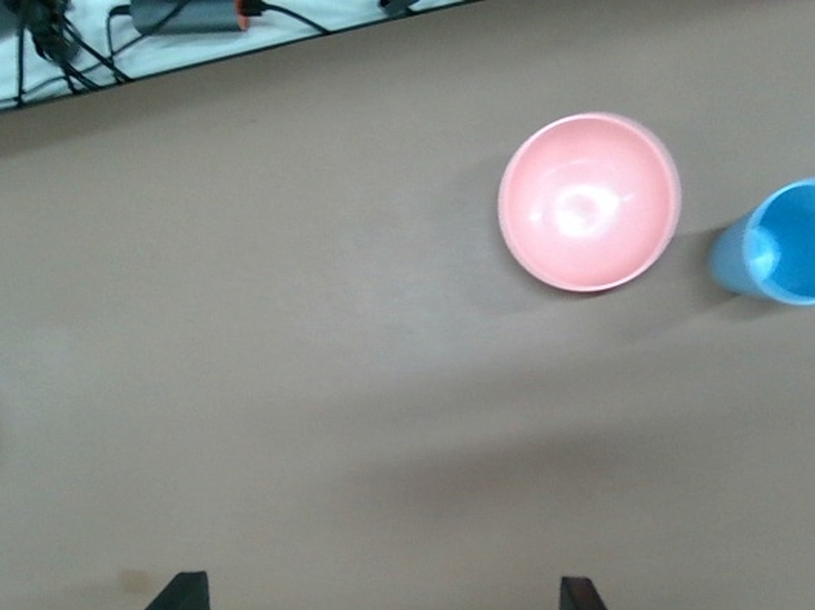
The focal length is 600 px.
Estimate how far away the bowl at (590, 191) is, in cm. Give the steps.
True size ≈ 13.9 cm
Edge pixels: (498, 201), (680, 201)
Apparent size = 680 - 498 = 182 px
Depth = focal length · true size / apparent size = 600 · 13.9 / 182 = 45.8 cm
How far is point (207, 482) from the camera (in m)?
0.565
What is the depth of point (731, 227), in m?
0.464
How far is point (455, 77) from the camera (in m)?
0.514
